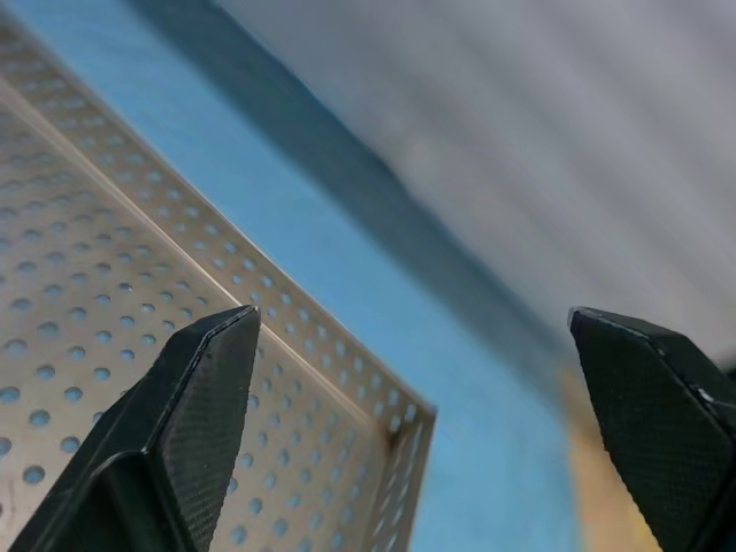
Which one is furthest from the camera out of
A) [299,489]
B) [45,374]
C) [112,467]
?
[299,489]

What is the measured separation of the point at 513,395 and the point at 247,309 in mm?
397

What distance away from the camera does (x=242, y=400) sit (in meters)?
0.093

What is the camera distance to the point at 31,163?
0.819ft

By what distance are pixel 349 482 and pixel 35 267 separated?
189 mm

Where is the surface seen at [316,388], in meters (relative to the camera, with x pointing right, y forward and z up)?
(-0.028, 0.272, -0.066)

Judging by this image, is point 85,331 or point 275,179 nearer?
point 85,331

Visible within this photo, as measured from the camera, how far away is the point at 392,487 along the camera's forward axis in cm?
25.6

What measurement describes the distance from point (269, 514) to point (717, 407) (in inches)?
7.43

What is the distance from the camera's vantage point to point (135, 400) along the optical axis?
6.4 cm

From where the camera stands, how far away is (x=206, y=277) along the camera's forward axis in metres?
0.274

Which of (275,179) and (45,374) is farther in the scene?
(275,179)

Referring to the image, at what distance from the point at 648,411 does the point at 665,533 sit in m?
0.018

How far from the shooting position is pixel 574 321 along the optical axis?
101 mm

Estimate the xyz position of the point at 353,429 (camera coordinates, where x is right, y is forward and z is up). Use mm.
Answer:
(-5, 270, -90)

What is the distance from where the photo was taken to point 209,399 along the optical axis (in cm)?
7.4

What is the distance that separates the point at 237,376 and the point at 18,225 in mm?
200

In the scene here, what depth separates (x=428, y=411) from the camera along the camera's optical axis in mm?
291

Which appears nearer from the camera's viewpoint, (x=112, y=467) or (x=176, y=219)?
(x=112, y=467)

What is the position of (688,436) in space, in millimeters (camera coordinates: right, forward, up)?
(47, 64, -23)

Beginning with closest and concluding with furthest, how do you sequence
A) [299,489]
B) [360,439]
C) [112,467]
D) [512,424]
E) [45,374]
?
[112,467]
[45,374]
[299,489]
[360,439]
[512,424]

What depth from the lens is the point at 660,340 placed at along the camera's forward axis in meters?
0.074
